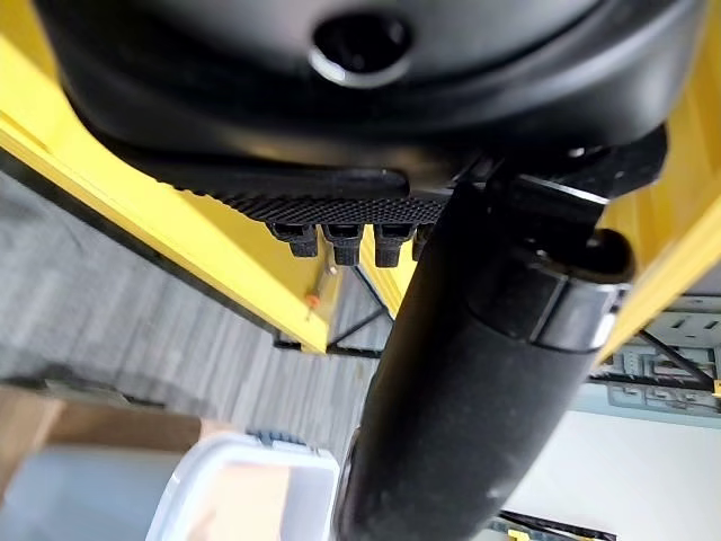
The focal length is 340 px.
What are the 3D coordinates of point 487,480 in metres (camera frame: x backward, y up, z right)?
(-0.076, -0.044, 0.024)

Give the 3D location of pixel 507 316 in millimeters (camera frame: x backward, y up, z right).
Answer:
(-60, -6, 23)

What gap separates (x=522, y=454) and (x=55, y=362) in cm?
79.8

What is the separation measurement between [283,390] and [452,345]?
1.30 metres

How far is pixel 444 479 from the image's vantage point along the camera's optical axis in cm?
7.7

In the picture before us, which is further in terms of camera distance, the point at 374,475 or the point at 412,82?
the point at 374,475

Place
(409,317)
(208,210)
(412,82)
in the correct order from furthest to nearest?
(208,210)
(409,317)
(412,82)

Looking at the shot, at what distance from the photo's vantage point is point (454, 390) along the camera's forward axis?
6.9 cm

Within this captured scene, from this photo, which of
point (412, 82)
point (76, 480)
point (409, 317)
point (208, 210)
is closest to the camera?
point (412, 82)

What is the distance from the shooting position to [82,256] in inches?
24.98

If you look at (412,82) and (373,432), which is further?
(373,432)

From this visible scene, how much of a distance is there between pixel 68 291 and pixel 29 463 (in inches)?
12.10

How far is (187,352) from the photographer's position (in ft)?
2.82

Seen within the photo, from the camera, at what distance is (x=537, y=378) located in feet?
0.21

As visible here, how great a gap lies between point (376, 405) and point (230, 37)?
0.08 m

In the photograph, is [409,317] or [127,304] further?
[127,304]

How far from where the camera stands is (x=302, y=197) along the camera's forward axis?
0.233ft

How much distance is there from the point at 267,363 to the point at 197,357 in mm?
303

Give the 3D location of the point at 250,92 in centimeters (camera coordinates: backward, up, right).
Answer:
(-4.7, 2.7, -1.8)

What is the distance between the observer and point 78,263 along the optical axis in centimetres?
62.8

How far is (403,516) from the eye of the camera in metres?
0.08

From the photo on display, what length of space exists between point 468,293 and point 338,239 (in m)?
0.08

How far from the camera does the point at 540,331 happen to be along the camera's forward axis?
0.06 meters
